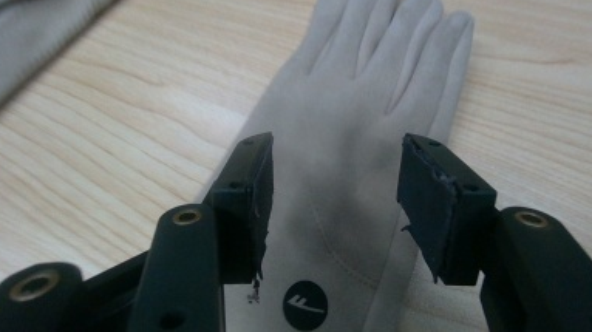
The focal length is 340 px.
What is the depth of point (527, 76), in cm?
16.4
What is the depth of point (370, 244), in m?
0.116
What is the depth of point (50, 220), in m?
0.144
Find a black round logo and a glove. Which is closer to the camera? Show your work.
Black round logo: at (305, 298), depth ≈ 10.1 cm
Glove: at (39, 5), depth ≈ 18.7 cm
Compare the depths: 10.1 < 18.7
Closer: black round logo
